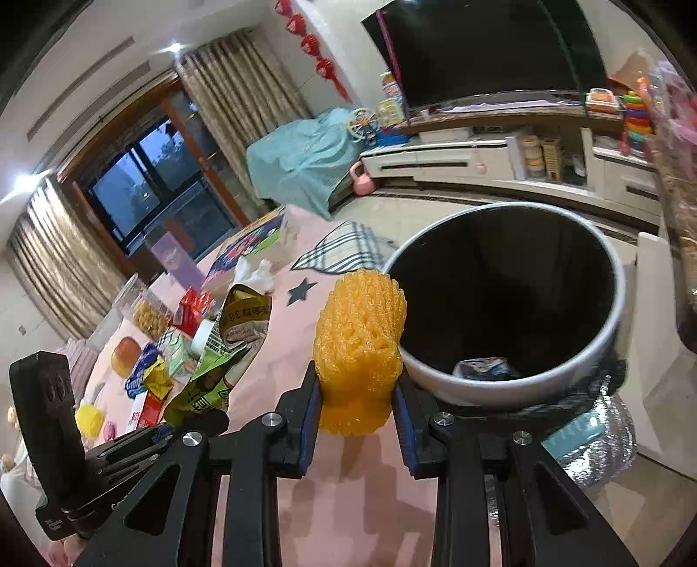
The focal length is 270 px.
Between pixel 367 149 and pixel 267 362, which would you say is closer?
pixel 267 362

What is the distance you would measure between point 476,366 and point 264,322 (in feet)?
0.761

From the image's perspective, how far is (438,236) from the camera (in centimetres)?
25.9

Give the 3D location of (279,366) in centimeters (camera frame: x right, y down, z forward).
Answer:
(-7.4, 6.6, 25.5)

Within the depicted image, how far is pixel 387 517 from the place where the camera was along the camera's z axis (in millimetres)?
115

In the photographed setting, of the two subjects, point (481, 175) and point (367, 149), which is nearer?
point (481, 175)

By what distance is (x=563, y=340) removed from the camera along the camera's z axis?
21.1 cm

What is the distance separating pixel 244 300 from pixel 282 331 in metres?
0.130

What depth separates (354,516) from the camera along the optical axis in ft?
0.403

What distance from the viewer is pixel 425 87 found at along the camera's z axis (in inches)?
43.48

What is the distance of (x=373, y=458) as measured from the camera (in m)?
0.148

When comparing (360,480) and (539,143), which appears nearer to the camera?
(360,480)

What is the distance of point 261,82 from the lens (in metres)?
1.934

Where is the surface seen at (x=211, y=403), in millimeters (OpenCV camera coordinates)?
(-95, 69, 151)

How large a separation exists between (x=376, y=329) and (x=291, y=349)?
18.4 centimetres

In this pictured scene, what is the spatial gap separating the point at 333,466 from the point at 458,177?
144.6 cm

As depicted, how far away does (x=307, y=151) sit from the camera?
180.2 cm
